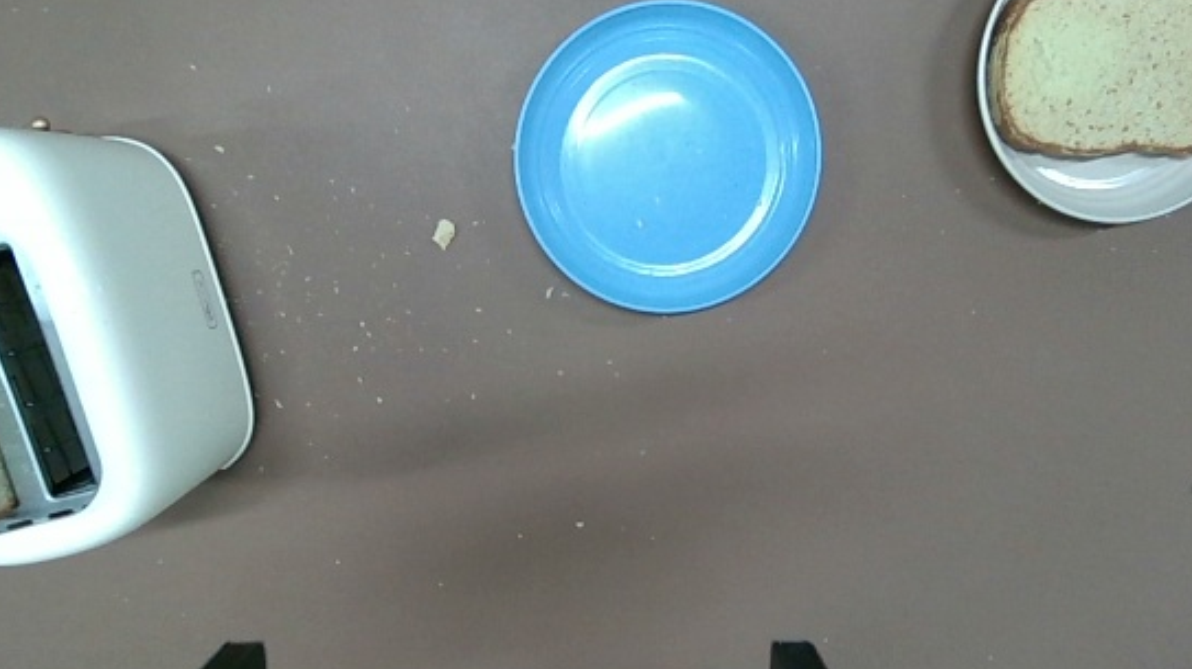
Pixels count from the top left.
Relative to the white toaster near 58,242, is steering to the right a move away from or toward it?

Away from.

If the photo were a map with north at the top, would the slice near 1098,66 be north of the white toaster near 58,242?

Yes.

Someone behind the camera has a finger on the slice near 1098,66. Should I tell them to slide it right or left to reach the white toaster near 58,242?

Left.

